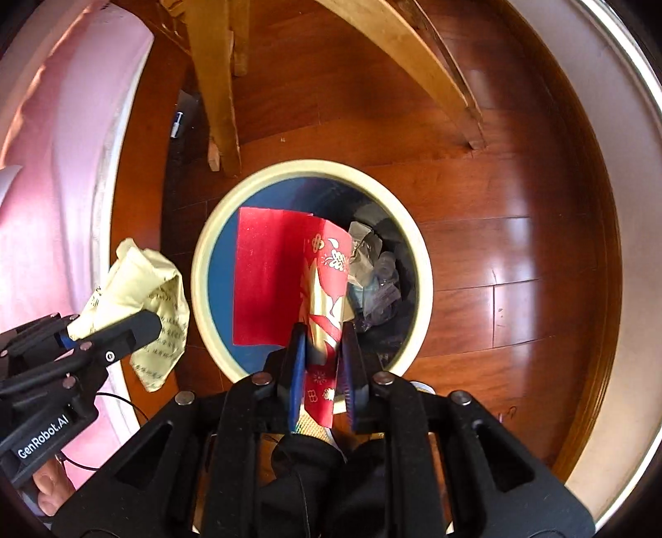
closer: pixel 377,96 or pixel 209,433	pixel 209,433
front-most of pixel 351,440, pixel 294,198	pixel 294,198
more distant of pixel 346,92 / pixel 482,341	pixel 346,92
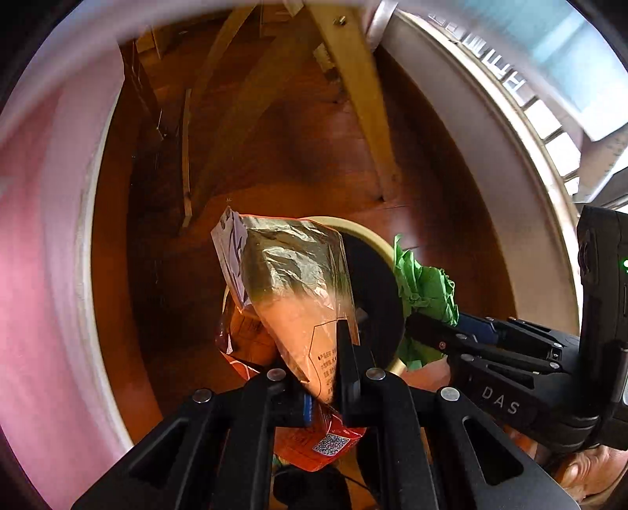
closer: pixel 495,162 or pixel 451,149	pixel 495,162
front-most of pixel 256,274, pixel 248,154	pixel 256,274
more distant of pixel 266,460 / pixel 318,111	pixel 318,111
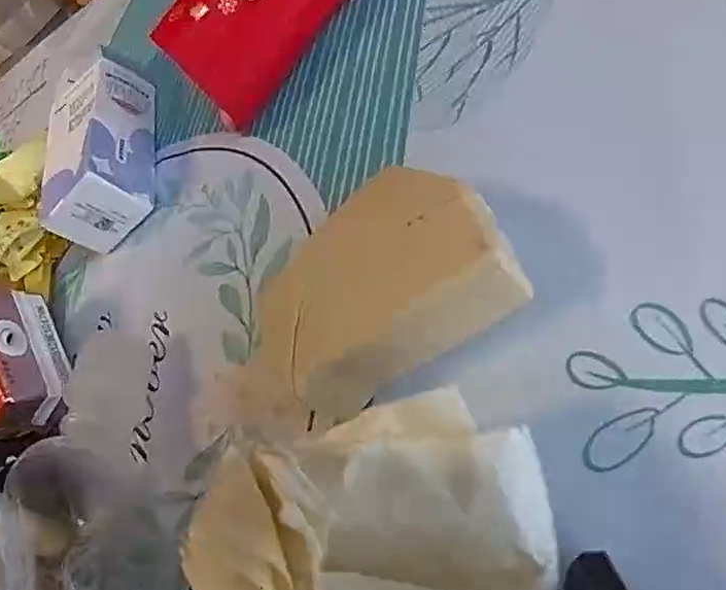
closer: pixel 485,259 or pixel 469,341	pixel 485,259
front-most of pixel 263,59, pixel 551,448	pixel 551,448
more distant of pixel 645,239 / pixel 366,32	pixel 366,32
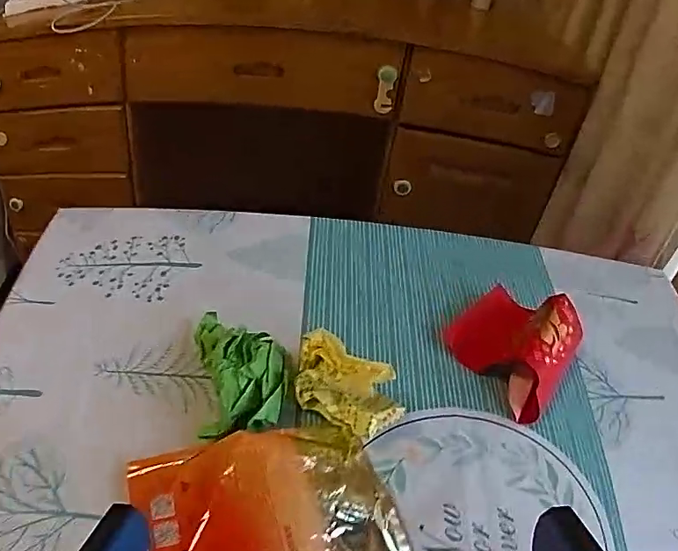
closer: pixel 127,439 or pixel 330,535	pixel 330,535
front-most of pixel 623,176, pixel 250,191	pixel 623,176
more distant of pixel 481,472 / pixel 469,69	pixel 469,69
